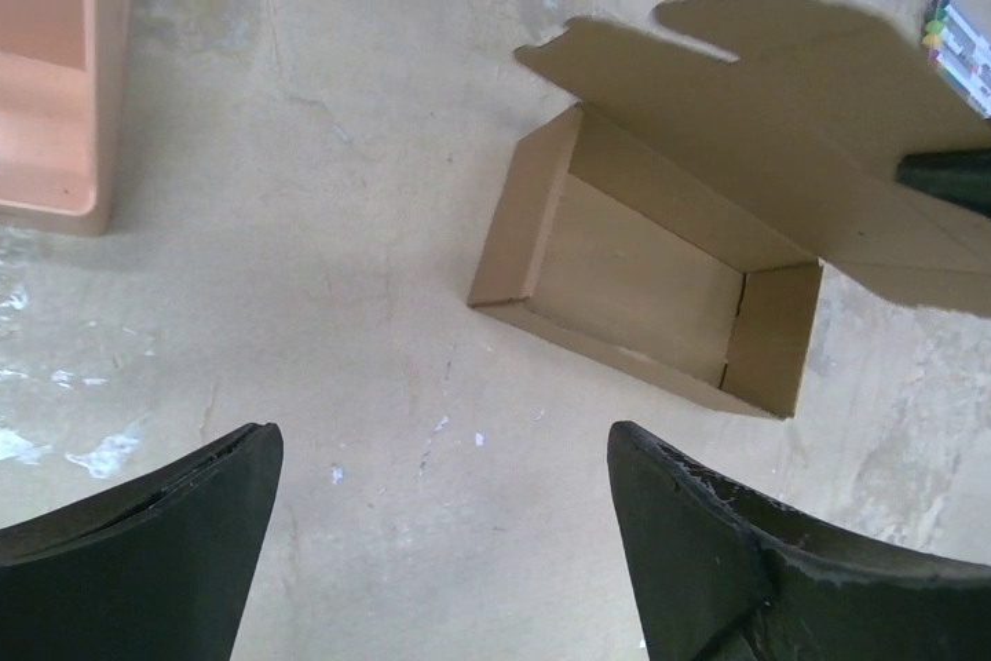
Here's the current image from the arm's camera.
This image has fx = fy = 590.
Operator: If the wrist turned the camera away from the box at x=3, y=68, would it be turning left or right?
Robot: right
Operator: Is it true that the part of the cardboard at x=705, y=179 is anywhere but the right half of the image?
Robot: no
